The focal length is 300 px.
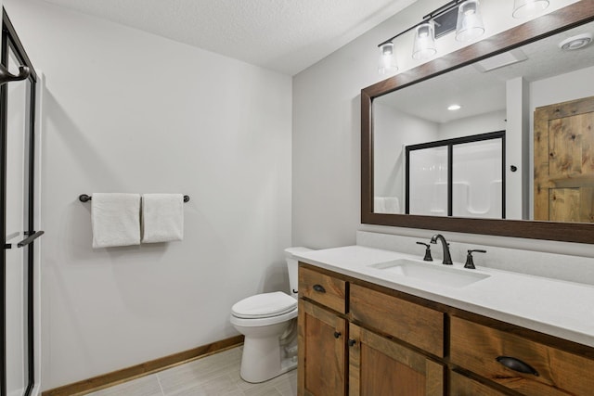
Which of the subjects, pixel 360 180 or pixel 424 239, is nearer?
pixel 424 239

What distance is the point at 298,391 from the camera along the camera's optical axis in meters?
1.67

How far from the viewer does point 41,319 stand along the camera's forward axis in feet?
5.57

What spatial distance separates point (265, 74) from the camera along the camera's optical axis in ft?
8.50

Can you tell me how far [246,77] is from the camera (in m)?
2.48

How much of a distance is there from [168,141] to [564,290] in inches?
89.0

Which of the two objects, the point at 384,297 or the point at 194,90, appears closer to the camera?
the point at 384,297

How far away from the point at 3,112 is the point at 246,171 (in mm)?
1495

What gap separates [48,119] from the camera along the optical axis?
1.73m

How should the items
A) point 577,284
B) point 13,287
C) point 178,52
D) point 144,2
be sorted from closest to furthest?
1. point 577,284
2. point 13,287
3. point 144,2
4. point 178,52

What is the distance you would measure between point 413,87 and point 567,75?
27.7 inches

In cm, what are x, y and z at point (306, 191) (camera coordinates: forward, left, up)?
(257, -8, 6)

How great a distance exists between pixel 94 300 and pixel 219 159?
1.25 m

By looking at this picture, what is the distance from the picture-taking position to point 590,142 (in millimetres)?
1122

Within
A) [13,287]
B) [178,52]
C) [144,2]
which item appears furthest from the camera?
[178,52]

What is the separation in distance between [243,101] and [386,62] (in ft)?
3.90

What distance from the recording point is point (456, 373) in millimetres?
956

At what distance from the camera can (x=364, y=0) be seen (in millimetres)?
1714

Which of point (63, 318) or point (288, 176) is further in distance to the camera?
point (288, 176)

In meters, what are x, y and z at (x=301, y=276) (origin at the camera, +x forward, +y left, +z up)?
(1.63, -0.02, -0.43)

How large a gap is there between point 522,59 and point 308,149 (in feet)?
5.05

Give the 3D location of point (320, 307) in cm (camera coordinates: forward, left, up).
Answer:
(150, -12, -55)

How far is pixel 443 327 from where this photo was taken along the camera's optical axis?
989mm
